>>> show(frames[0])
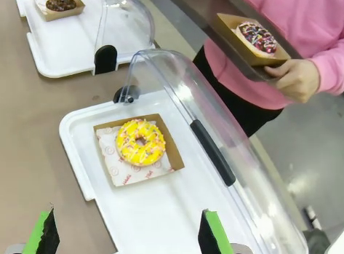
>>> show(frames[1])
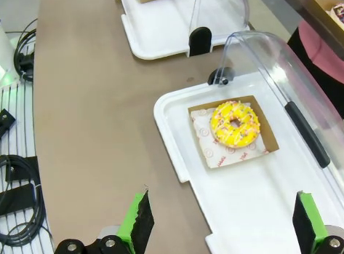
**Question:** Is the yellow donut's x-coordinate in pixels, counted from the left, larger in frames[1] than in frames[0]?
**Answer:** yes

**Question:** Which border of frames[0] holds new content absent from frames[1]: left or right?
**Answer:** right

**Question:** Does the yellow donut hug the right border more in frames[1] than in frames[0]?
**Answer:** yes

